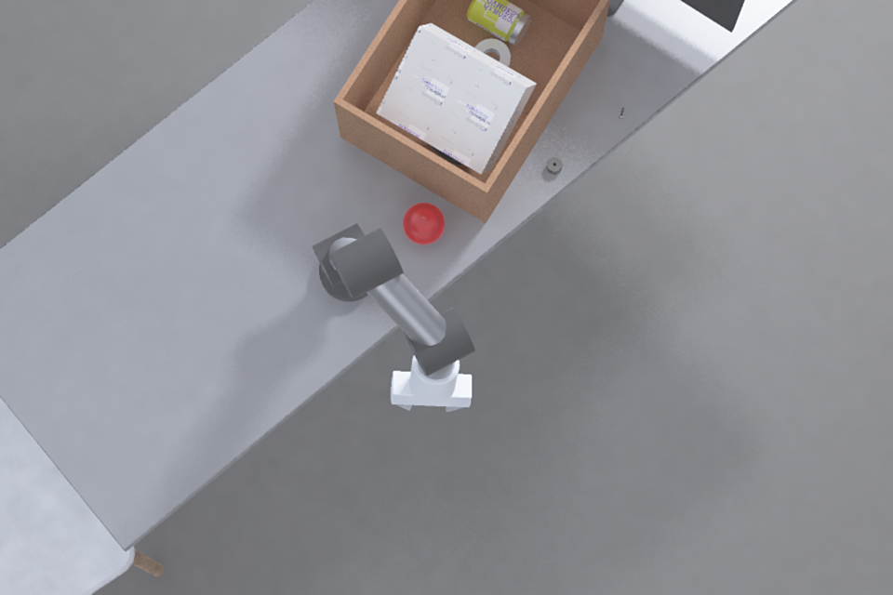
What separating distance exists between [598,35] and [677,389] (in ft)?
3.534

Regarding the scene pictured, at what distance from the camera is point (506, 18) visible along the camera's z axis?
12.450 ft

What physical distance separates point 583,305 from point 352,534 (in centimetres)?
69.6

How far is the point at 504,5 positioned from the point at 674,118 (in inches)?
40.06

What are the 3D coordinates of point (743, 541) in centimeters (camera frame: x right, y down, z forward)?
(62.5, 51.3, 454.8)

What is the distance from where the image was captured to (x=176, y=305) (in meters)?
3.764

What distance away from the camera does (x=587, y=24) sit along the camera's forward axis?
3.630 meters

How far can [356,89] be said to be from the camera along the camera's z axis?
3.667 metres

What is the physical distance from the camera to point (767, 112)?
4734 millimetres

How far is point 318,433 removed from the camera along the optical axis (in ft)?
15.089

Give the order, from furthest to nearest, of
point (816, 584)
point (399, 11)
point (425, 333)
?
1. point (816, 584)
2. point (399, 11)
3. point (425, 333)

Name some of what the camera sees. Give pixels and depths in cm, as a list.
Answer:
- box (456, 98): 362.3 cm
- gear (554, 165): 380.9 cm

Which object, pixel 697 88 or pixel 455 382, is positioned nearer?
pixel 455 382

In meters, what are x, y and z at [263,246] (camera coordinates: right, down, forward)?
(-0.319, -0.089, 3.783)

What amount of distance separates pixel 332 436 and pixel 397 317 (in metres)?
1.370

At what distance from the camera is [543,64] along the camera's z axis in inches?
151.31

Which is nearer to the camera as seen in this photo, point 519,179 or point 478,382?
point 519,179

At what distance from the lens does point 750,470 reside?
15.019 ft
